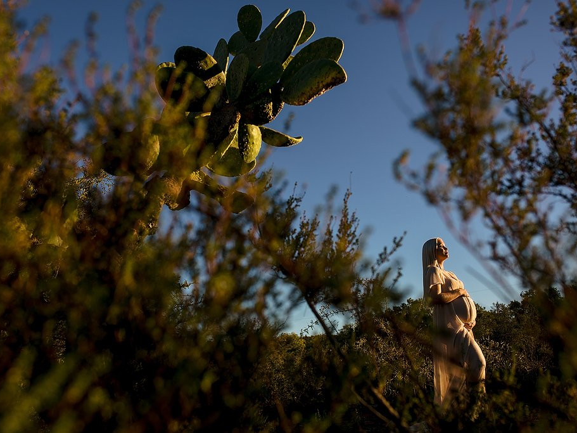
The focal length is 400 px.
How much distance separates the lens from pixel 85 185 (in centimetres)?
314

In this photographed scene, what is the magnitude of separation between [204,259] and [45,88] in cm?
108

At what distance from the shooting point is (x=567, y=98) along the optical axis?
2.54 m

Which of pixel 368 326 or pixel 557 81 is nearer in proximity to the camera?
pixel 368 326

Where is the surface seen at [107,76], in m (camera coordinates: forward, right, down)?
(2.00, -0.92, -0.71)

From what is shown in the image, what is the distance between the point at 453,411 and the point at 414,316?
597mm

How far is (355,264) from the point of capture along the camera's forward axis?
2.50m

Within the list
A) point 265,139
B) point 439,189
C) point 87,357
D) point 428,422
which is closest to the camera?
point 87,357

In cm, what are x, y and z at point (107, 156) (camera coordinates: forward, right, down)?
(225, -104, -35)

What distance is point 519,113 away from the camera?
2.41 meters

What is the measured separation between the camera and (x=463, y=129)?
2.06 metres

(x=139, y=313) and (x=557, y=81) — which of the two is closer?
(x=139, y=313)

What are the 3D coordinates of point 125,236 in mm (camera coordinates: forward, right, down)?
(1944, -811, 100)

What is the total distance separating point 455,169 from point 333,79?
1.63 metres

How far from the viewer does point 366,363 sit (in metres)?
2.29

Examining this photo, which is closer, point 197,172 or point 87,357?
point 87,357

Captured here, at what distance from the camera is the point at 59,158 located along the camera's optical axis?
6.25 feet

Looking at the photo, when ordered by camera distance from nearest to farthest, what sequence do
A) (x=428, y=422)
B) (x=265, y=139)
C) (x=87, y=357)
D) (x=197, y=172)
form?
(x=87, y=357)
(x=428, y=422)
(x=197, y=172)
(x=265, y=139)

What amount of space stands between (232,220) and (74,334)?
948 mm

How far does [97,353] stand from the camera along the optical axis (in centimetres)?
165

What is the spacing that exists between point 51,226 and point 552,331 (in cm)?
224

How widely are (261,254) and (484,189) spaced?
3.70 feet

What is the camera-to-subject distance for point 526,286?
6.23 feet
